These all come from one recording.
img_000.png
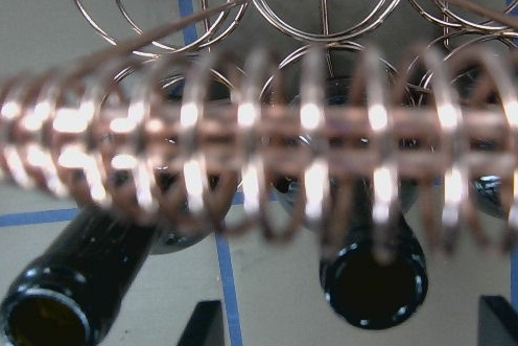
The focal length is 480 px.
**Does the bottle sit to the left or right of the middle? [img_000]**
left

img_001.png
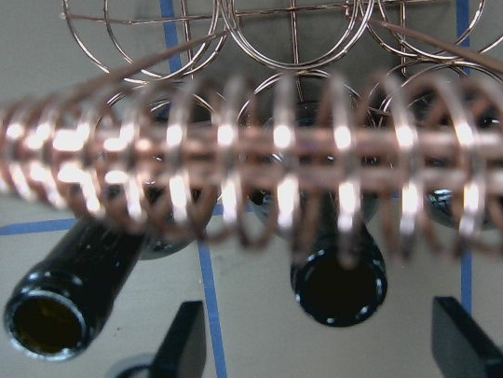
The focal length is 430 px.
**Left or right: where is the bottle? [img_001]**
left

